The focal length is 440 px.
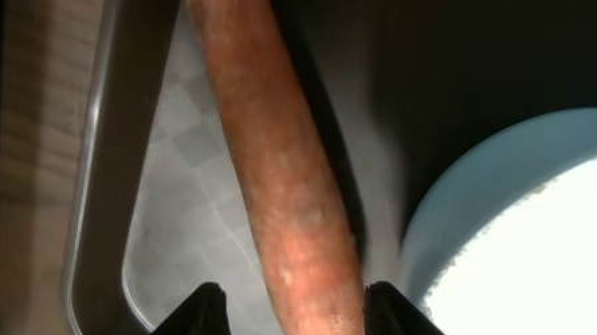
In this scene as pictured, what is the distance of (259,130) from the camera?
0.10 metres

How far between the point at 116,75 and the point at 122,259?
0.206 feet

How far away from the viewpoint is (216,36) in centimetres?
9.7

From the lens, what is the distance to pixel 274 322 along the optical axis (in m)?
0.16

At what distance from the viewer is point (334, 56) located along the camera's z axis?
0.391 feet

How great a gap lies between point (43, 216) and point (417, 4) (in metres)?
0.13

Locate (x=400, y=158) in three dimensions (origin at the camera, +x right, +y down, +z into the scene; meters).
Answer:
(0.030, -0.003, 0.131)

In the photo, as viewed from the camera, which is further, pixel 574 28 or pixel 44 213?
pixel 44 213

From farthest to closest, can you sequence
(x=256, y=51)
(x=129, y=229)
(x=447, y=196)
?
1. (x=129, y=229)
2. (x=447, y=196)
3. (x=256, y=51)

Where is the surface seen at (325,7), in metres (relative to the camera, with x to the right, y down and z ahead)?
(0.007, -0.042, 0.114)

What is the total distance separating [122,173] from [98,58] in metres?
0.04

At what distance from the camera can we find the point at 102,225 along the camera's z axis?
141mm

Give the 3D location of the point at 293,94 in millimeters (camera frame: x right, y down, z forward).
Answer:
(-1, -18, 105)

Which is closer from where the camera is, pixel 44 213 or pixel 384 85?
pixel 384 85

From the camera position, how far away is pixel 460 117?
0.412 feet

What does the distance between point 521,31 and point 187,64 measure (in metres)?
0.09

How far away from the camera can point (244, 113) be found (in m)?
0.10

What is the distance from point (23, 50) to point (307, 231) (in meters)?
0.10

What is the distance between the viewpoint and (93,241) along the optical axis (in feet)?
0.47

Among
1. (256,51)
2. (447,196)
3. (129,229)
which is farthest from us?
(129,229)

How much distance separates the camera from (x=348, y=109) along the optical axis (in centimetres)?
12.5

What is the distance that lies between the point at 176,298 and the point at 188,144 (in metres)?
0.06
